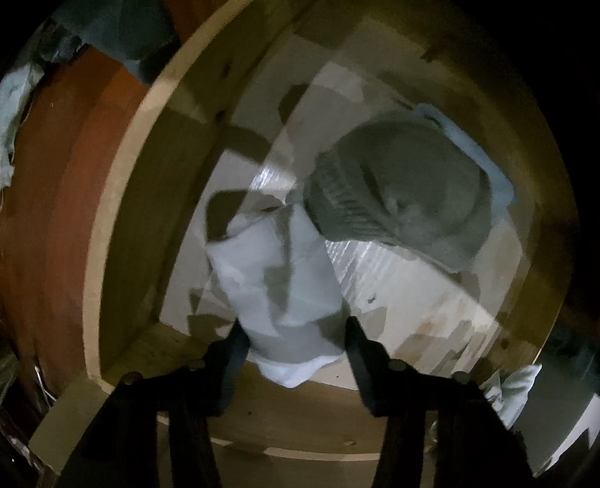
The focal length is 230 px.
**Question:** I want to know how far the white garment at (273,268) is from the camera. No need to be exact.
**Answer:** 10cm

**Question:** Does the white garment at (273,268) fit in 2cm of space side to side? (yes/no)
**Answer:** no

